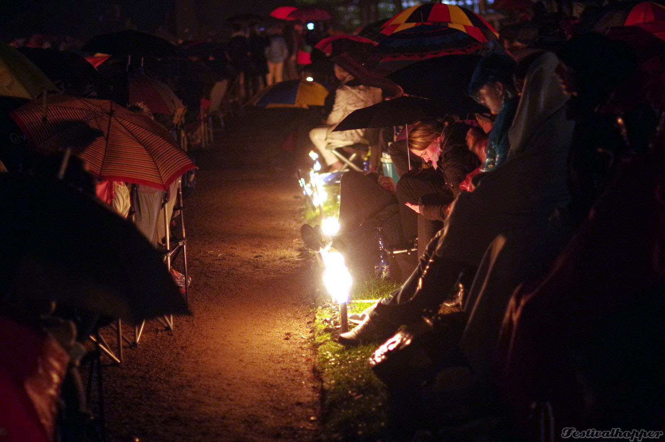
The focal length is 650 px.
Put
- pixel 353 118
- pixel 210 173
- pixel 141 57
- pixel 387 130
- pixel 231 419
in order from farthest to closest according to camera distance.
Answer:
pixel 210 173 → pixel 141 57 → pixel 387 130 → pixel 353 118 → pixel 231 419

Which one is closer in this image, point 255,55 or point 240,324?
point 240,324

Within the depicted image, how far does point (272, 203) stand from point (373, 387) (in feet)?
21.4

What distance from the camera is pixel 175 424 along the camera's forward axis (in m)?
4.11

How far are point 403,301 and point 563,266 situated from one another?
1622 millimetres

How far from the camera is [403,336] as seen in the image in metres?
4.12

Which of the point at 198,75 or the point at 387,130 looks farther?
the point at 198,75

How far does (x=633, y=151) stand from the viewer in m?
3.16

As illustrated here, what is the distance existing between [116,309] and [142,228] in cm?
273

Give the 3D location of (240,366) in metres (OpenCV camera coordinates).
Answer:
(-0.70, 1.11, 4.97)

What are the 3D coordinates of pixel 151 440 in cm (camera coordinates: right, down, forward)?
(-109, 132, 392)

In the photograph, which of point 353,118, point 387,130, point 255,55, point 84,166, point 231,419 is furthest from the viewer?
point 255,55

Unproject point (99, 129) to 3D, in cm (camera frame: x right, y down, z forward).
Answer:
(-168, -66, 472)

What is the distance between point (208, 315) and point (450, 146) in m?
2.67

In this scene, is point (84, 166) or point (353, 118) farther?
point (353, 118)

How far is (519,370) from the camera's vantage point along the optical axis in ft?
10.6

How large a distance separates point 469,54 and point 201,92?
28.8 ft

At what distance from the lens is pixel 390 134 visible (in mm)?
8742

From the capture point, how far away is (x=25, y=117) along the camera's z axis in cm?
467

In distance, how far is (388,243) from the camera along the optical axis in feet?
20.5

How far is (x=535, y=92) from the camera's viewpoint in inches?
149

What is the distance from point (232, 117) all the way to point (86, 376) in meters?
16.6

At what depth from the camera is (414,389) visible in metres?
4.01
